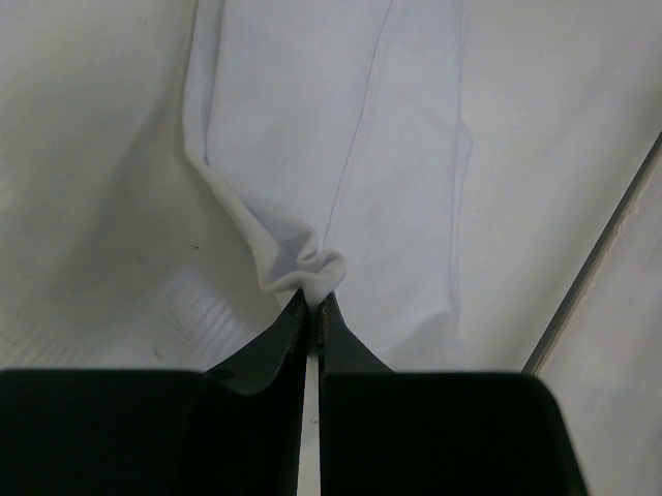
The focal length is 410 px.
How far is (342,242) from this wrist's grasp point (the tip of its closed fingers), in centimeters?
5.8

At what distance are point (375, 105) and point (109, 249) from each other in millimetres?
140

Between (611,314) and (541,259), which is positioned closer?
(541,259)

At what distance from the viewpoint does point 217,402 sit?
0.127 feet

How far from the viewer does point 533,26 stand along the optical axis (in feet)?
0.919

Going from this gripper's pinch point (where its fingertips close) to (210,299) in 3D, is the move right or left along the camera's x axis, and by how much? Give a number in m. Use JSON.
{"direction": "left", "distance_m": 0.050}

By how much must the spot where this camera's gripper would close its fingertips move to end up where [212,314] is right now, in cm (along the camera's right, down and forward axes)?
(-5.0, 1.3, 4.1)

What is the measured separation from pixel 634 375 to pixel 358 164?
503 millimetres

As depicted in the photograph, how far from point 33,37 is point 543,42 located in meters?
0.307

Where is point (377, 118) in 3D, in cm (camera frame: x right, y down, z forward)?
(2.3, -6.8, 20.5)

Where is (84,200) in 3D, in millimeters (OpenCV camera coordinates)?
(-95, -20, 155)

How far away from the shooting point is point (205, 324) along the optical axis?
0.623ft

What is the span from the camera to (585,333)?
396 mm

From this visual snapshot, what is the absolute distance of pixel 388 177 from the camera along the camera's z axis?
21.2cm

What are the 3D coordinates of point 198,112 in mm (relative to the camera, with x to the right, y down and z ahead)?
(-55, -58, 166)

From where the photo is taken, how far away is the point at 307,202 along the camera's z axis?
0.186 m

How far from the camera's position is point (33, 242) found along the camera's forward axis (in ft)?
0.488

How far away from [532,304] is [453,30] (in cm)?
23.0

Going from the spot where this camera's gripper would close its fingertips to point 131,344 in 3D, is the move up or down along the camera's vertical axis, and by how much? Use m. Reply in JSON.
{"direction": "down", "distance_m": 0.023}

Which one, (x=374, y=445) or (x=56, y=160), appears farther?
(x=56, y=160)

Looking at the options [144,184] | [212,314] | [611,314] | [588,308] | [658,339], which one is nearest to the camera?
[144,184]

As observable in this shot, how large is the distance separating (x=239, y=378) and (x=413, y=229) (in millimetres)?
169

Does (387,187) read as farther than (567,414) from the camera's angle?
No

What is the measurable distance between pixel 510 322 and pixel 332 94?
0.241 m

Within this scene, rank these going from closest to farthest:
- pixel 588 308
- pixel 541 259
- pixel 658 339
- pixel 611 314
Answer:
pixel 541 259 < pixel 588 308 < pixel 611 314 < pixel 658 339

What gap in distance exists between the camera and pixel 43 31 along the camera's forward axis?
0.458 feet

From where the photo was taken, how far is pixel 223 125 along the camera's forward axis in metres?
0.165
